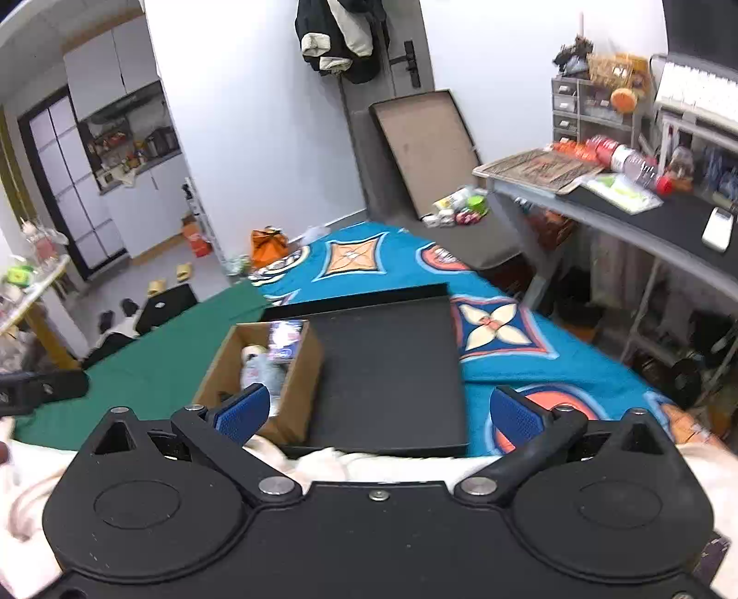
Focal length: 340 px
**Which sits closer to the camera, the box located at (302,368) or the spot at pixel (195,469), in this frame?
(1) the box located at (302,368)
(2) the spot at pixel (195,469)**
(2)

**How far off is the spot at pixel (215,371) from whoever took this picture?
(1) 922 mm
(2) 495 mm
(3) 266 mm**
(2)

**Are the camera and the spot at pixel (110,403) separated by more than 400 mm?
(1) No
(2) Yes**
(2)

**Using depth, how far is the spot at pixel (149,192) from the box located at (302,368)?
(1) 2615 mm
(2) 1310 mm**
(1)

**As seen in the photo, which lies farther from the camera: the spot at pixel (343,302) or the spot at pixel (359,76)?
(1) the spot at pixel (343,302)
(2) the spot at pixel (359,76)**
(2)

